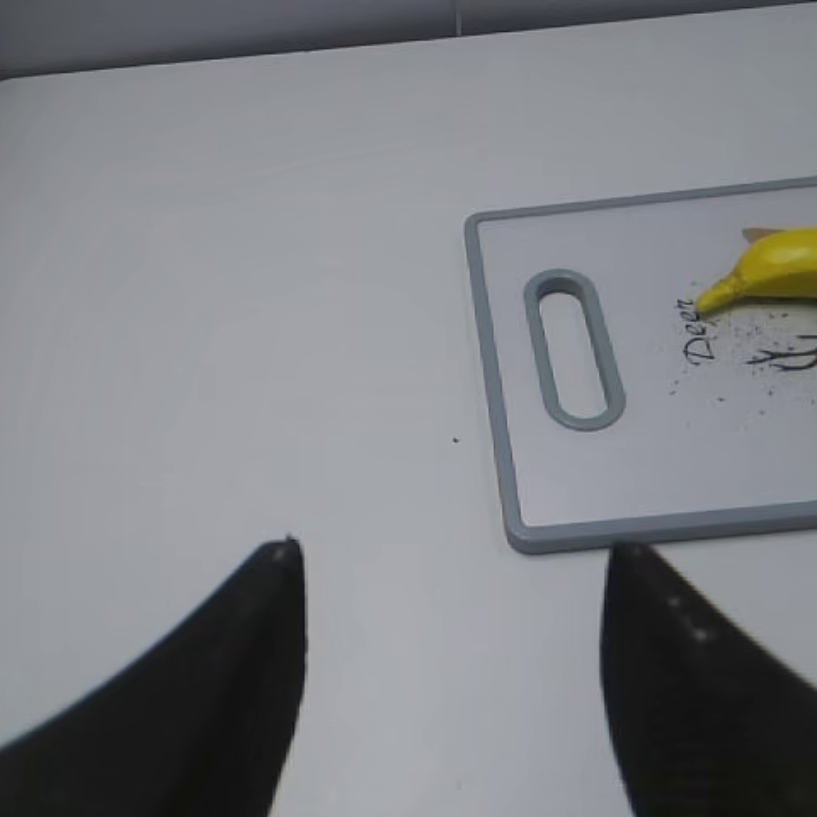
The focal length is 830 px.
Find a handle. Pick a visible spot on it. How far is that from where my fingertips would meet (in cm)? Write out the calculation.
Where the fingertips would meet: pixel (454, 609), depth ≈ 12.0 cm
Handle: pixel (564, 281), depth ≈ 46.5 cm
Ahead = object depth − fingertip depth = 46.5 − 12.0 = 34.5 cm
Right of the fingertips ≈ 6.8 cm
Down from the fingertips ≈ -8.9 cm
Straight-line distance = √(ahead² + right² + down²) = √(34.5² + 6.8² + (-8.9)²) = 36.3 cm
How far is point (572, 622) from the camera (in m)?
0.349
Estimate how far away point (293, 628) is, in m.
0.110
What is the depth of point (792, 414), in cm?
39.8
